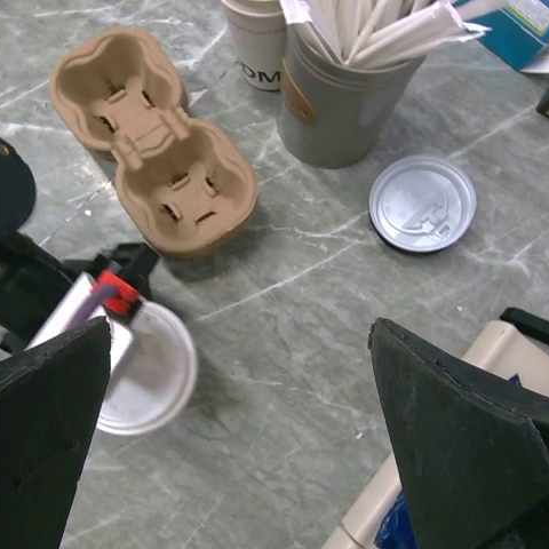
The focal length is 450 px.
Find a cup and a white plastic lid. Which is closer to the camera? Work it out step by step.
Cup: pixel (256, 23), depth ≈ 36.1 cm
White plastic lid: pixel (150, 389), depth ≈ 28.9 cm
Compare the depths: 28.9 < 36.1
Answer: white plastic lid
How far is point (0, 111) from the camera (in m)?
0.454
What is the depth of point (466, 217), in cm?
40.4
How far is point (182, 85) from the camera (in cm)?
38.9
